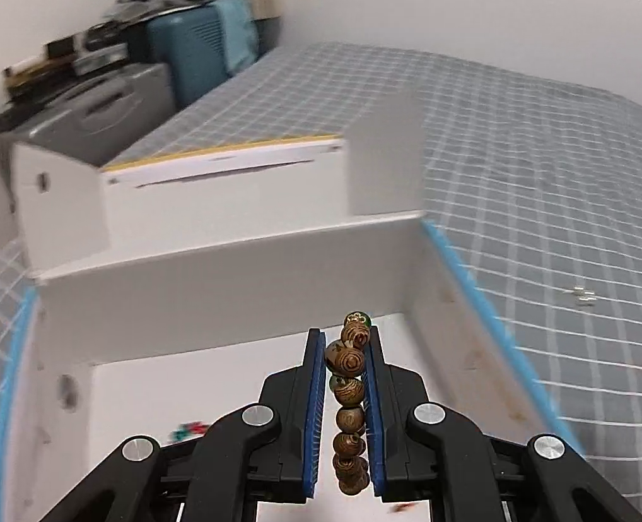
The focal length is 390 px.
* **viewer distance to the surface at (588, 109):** 84 cm
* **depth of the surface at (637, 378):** 30 cm
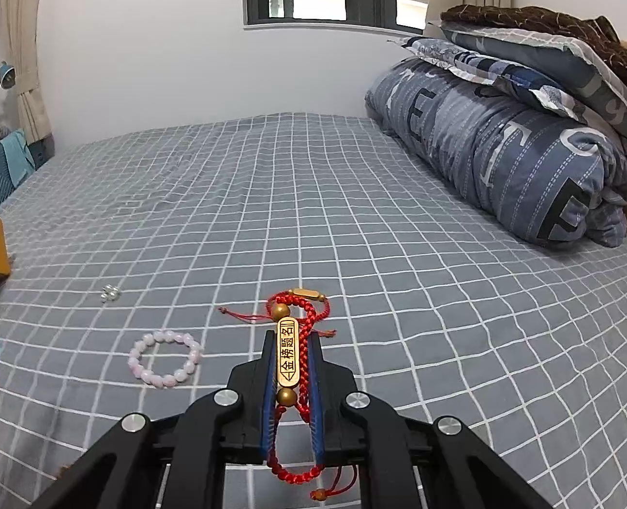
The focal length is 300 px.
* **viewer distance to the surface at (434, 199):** 62 cm
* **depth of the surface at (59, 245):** 43 cm
